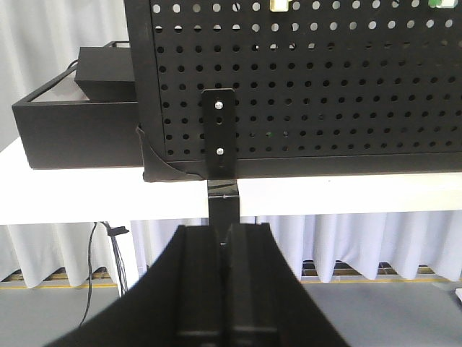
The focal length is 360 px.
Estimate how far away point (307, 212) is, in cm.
35.1
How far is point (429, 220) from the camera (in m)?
1.295
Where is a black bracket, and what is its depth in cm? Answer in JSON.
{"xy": [219, 101], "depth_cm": 32.0}
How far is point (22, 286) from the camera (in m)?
1.356
